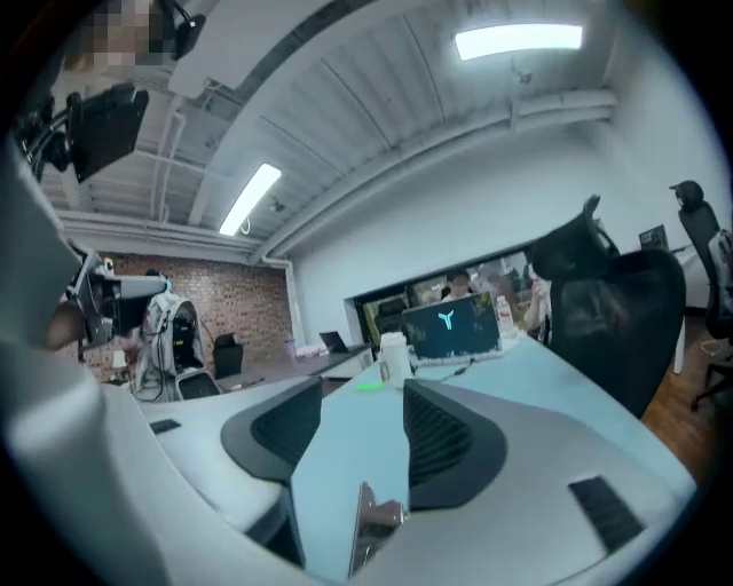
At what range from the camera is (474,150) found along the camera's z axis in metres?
1.497

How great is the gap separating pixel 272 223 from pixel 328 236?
0.953m

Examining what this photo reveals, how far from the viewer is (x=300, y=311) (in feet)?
8.955

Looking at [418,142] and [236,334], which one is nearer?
[418,142]

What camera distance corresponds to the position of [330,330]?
2.442m

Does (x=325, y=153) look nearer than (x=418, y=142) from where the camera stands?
No

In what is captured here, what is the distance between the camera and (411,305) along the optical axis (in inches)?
84.61

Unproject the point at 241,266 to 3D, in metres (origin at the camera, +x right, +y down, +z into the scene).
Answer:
(-1.977, -0.379, 2.331)

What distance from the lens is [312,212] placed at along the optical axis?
1.875m

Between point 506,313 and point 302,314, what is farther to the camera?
point 302,314

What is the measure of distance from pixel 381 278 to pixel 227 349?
1.994 meters

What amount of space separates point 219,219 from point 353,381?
2.763 meters

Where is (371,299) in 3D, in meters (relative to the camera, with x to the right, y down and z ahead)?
(0.057, 0.130, 2.468)

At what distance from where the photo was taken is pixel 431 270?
6.045 ft

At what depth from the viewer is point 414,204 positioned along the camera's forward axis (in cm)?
191.2

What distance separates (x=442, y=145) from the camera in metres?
1.271

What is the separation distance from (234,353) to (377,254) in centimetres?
204.1

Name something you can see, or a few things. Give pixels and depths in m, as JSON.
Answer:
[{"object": "white cup", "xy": [395, 356], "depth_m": 0.504}, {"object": "laptop", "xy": [455, 325], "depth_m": 0.590}]
